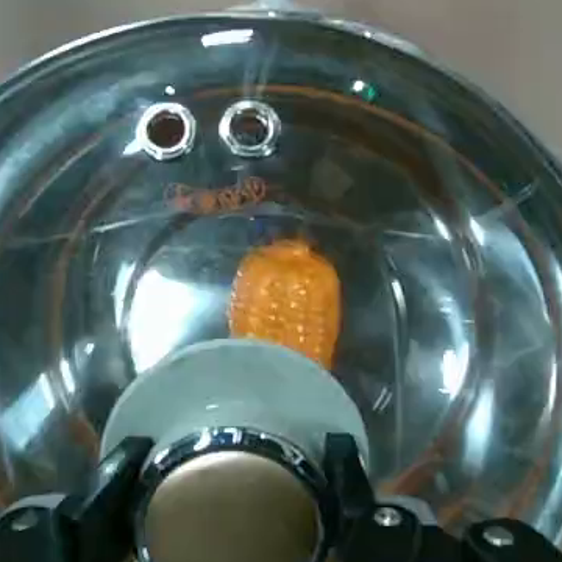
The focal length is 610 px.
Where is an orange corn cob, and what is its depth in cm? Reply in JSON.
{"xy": [288, 300], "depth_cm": 24.7}
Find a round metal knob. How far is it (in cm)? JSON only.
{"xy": [231, 536], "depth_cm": 13.3}
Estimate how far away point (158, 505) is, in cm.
13.1
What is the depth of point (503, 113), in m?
0.19
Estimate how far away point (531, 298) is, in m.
0.21
